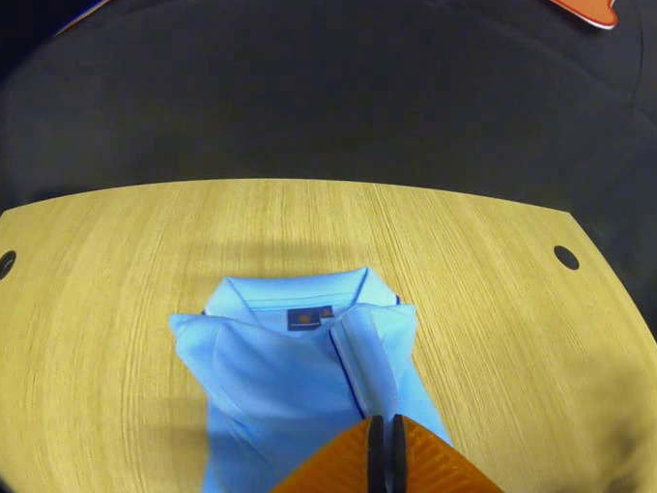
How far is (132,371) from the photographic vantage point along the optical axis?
21.2cm

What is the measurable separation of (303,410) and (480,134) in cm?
42.6

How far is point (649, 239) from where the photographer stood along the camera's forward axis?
1.162 ft

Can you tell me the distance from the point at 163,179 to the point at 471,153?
44.5 centimetres

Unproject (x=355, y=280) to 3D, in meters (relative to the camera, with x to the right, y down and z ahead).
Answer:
(0.026, 0.038, 0.302)

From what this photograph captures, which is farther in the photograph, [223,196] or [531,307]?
[223,196]

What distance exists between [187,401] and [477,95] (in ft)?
1.566

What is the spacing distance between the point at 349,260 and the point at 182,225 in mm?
217

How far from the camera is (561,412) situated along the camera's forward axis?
0.709 ft

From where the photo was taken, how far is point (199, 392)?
211 mm

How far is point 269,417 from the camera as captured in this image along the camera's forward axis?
0.193 metres

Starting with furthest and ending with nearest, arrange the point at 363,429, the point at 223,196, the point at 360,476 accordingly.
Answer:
the point at 223,196 → the point at 363,429 → the point at 360,476

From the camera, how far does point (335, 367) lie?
22.3 centimetres

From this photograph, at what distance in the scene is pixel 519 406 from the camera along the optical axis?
0.725 feet

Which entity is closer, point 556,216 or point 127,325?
point 127,325

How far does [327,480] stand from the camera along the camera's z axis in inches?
3.11

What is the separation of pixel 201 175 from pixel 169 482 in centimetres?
41.1

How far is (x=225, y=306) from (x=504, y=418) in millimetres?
289

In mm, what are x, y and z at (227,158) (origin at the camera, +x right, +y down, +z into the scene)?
(-140, -138, 392)

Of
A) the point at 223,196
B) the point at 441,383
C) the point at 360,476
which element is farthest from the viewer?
the point at 223,196

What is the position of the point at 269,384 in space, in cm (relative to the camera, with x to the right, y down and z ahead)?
(-4.9, 11.5, 21.1)

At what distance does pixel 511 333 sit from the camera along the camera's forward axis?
0.944ft

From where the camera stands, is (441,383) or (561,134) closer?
(441,383)
